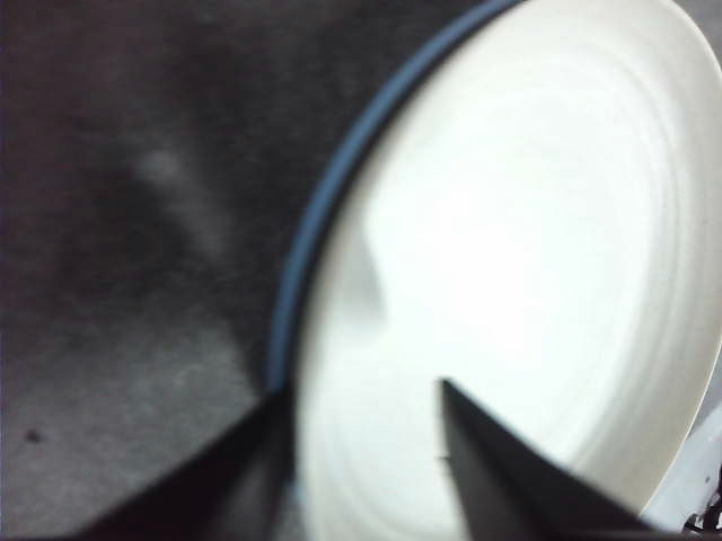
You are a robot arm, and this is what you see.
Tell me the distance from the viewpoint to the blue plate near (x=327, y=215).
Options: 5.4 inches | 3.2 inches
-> 5.4 inches
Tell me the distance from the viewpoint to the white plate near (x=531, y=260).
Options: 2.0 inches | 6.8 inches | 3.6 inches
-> 6.8 inches
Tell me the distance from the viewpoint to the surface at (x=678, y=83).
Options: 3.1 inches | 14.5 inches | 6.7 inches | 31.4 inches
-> 6.7 inches
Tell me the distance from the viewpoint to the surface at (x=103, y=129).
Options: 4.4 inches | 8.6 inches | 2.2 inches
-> 4.4 inches
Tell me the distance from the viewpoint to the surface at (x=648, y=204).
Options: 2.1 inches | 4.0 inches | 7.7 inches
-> 7.7 inches
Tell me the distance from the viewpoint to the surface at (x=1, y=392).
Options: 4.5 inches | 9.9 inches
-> 4.5 inches
